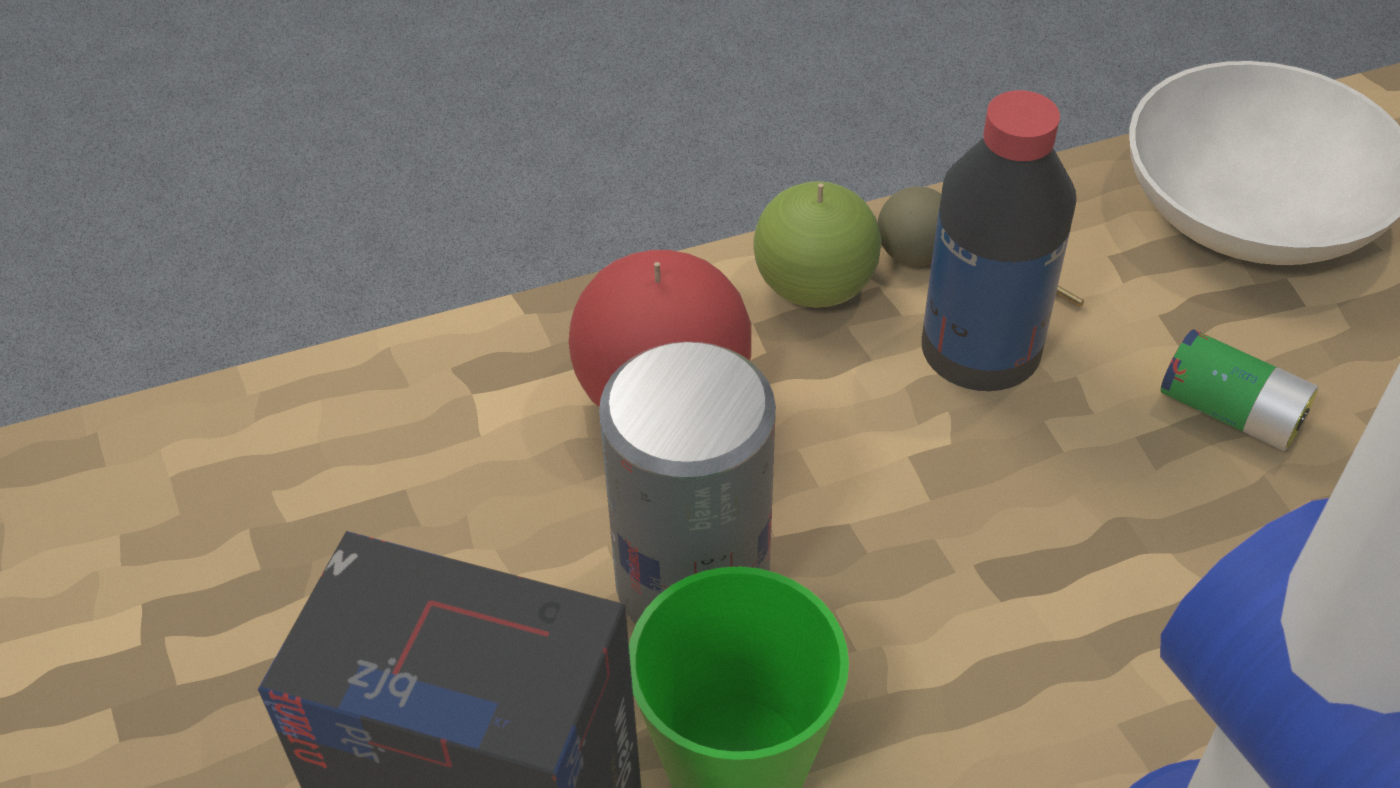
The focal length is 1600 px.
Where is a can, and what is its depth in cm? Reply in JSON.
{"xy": [686, 467], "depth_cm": 57.7}
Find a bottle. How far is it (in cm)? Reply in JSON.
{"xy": [999, 248], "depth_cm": 68.6}
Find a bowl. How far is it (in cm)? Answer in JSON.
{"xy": [1267, 161], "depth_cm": 85.2}
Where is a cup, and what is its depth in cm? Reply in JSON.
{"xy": [738, 678], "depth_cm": 63.8}
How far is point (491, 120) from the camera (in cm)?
234.9
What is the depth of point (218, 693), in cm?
65.6
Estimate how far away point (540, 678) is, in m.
0.47
